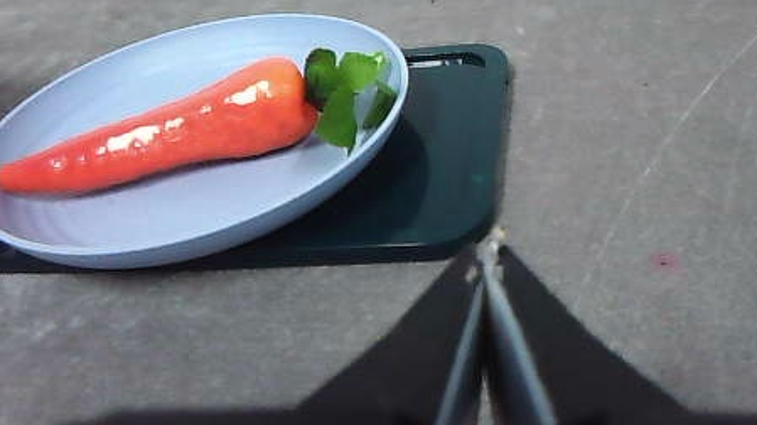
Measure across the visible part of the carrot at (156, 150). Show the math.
Physical size ≈ 11.5 cm
Endpoints: (56, 192), (304, 90)
Size in pixels = sqrt((304 - 56)^2 + (192 - 90)^2) = 268 px
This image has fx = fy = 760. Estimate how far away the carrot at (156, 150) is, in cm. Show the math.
Distance from the camera = focal length * physical size / size in pixels = 760 * 11.5 / 268 = 32.6 cm
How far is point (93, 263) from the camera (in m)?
0.29
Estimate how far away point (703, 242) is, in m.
0.29
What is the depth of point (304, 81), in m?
0.34
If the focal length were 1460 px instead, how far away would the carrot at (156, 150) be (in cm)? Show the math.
Distance from the camera = focal length * physical size / size in pixels = 1460 * 11.5 / 268 = 62.6 cm
